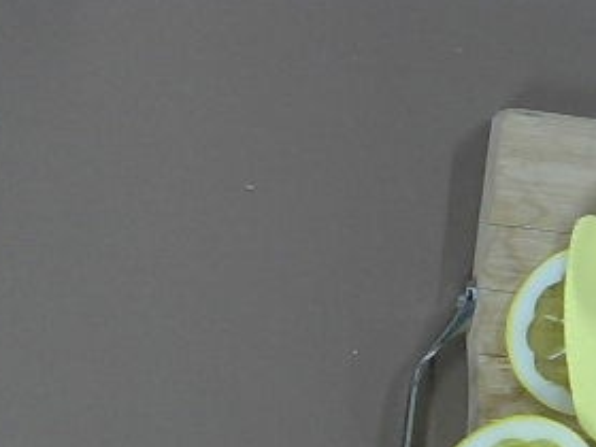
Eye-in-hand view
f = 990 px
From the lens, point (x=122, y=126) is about 35 cm away.
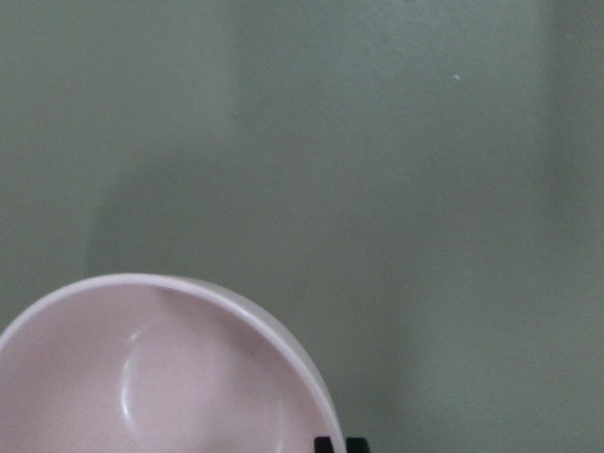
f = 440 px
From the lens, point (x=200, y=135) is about 23 cm away.
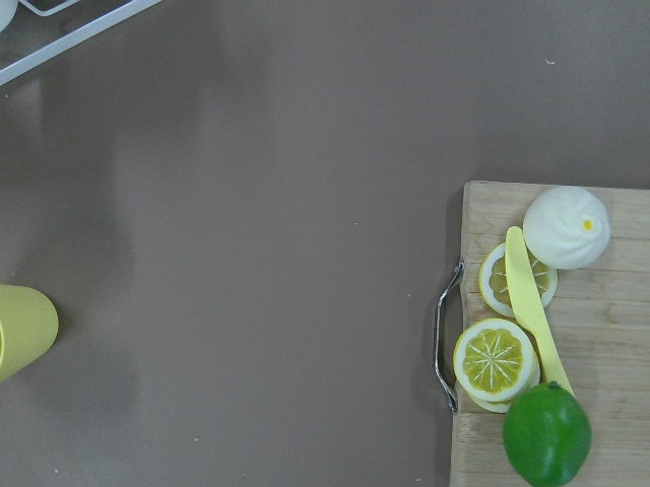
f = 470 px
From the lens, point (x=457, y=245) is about 37 cm away.
